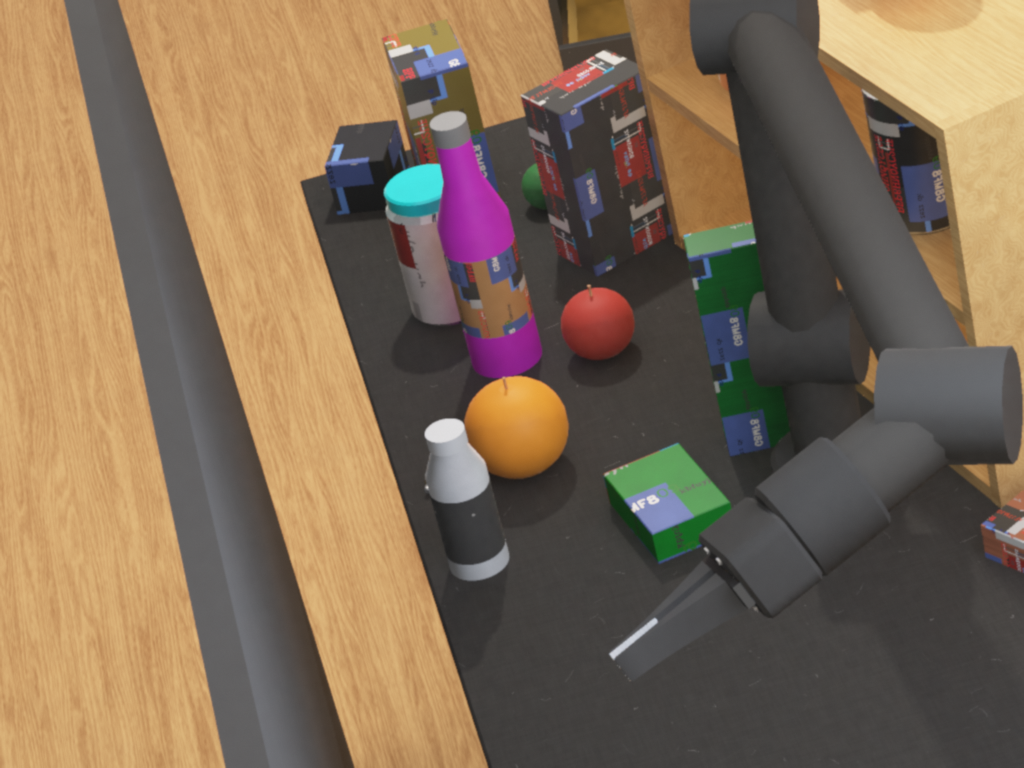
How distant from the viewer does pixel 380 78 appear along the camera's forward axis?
4.692 metres

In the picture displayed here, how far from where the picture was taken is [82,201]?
14.996 feet

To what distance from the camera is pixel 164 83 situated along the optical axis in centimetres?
482.3

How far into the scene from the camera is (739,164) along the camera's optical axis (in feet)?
9.103

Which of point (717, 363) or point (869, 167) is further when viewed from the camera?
point (717, 363)

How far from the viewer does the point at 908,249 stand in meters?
2.007

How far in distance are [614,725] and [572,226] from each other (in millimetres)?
620

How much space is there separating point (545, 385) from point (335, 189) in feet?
1.574

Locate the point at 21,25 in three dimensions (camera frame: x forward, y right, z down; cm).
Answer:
(509.4, -77.6, -56.7)

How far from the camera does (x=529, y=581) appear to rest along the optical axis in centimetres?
243.8

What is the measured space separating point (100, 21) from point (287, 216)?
219.5 centimetres

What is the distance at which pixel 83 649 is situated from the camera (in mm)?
3684

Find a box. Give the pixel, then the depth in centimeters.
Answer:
(665, 501), 243.6 centimeters

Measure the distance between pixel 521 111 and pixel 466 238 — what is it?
76.31 inches

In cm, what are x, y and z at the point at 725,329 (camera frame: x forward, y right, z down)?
(245.2, 16.3, -4.2)

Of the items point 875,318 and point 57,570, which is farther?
point 57,570

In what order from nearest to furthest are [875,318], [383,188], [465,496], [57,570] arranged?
[875,318] < [465,496] < [383,188] < [57,570]

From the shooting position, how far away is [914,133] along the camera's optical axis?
7.711 feet
